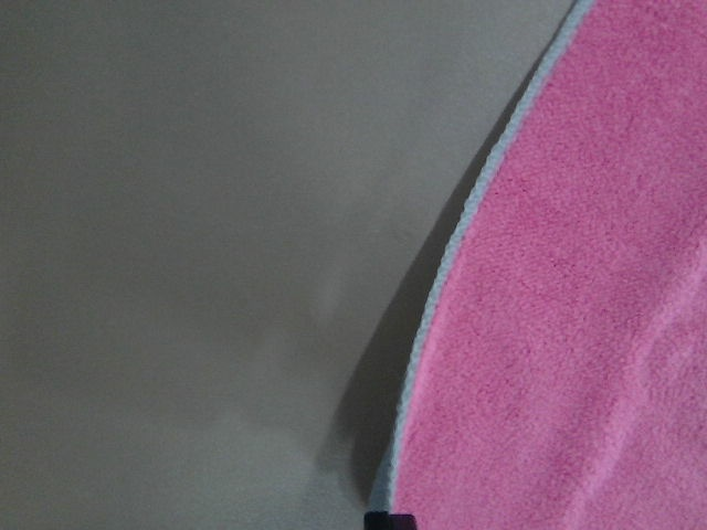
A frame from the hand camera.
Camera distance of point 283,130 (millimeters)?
181
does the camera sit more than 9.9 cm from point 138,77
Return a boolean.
True
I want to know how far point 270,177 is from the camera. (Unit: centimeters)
18.2
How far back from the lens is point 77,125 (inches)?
6.5
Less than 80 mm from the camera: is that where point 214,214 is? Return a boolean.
False
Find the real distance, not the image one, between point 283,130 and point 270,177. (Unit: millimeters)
17
